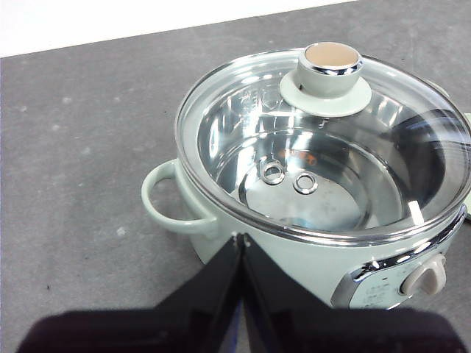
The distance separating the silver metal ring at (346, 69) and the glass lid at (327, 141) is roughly 14.3 cm.
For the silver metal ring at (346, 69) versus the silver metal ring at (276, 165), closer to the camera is the silver metal ring at (346, 69).
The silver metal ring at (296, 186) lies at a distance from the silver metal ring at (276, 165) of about 3.4 cm.
